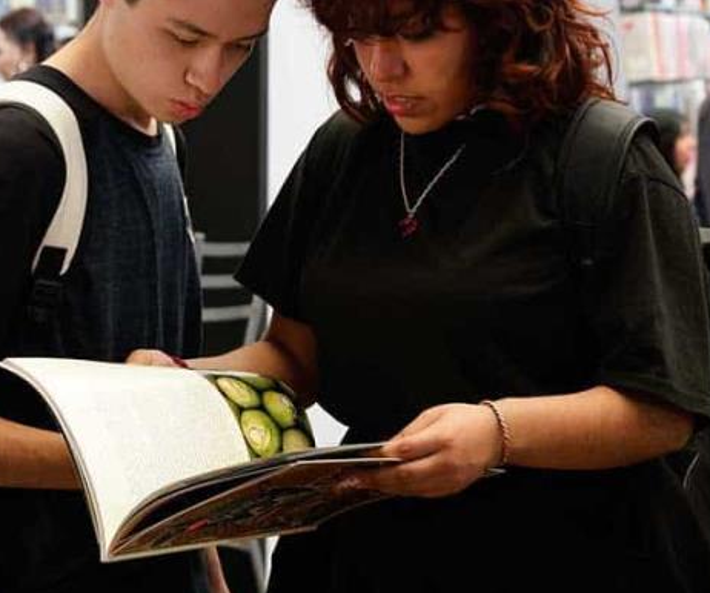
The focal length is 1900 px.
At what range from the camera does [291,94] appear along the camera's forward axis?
4340 mm

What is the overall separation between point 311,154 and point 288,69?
256 centimetres

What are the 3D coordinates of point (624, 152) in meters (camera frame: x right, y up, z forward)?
(0.22, 0.12, 1.59)

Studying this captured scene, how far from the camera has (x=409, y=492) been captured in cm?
151

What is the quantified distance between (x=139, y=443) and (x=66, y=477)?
13cm

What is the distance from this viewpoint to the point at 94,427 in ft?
4.71

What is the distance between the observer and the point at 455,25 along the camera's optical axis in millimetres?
1597

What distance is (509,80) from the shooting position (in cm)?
160

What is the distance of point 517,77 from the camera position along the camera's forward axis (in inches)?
63.0

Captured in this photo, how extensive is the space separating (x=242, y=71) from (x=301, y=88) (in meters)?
0.39

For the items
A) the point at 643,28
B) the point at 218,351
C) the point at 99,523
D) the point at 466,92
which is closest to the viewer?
the point at 99,523

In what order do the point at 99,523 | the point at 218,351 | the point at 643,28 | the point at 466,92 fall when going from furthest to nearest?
the point at 643,28, the point at 218,351, the point at 466,92, the point at 99,523

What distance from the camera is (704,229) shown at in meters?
2.08

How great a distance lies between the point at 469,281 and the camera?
1597 mm

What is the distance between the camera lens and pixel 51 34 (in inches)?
284

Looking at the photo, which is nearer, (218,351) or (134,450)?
(134,450)

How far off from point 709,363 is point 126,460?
0.51 metres

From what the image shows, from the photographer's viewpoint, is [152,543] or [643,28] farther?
[643,28]

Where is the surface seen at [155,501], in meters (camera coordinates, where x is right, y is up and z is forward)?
(-0.14, -0.15, 1.35)

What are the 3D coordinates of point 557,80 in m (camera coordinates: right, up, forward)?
(0.17, 0.18, 1.62)

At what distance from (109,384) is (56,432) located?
0.40 ft

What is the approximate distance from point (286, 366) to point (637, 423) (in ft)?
1.28
